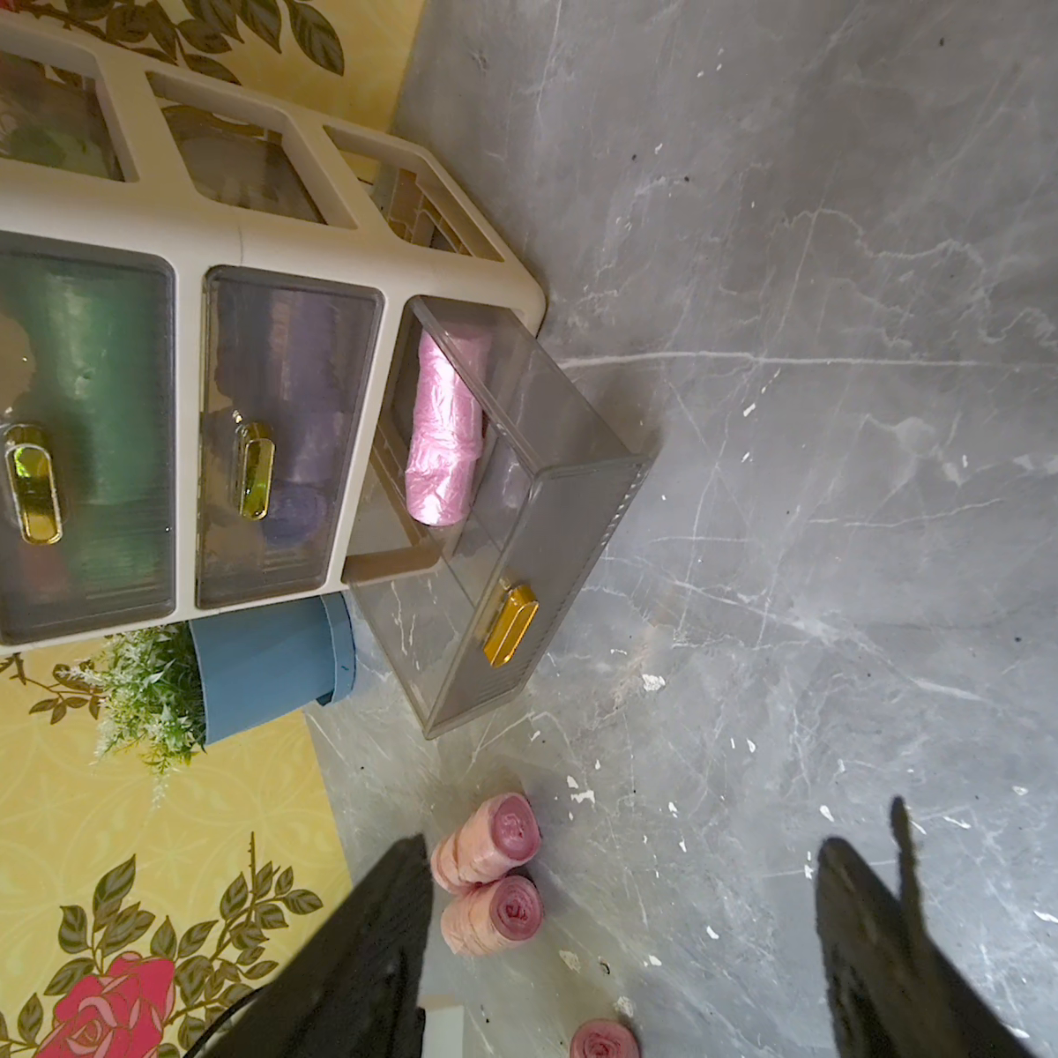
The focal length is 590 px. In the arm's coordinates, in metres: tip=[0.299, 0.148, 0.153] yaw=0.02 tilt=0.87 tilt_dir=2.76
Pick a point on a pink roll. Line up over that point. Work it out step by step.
Pink roll: at (443, 431)
Spot straight below the gripper: (946, 647)
Offset right in the picture ~ -0.245 m
Offset up in the picture ~ 0.063 m
Picture right, in the arm's axes = (cos(yaw), sin(yaw)) = (cos(0.02), sin(0.02)) = (1.000, 0.020)
Picture up, in the arm's axes = (-sin(yaw), cos(yaw)) = (-0.020, 1.000)
Move = offset right * picture right + offset up * picture up = -0.245 * (1.000, 0.020) + 0.063 * (-0.020, 1.000) = (-0.246, 0.058) m
New position = tip + move = (0.299, 0.148) + (-0.246, 0.058) = (0.053, 0.206) m
Length of the move = sqrt((-0.246)**2 + 0.058**2) = 0.253 m
Already lined up (within 0.02 m)? 0.253 >= 0.02, so no
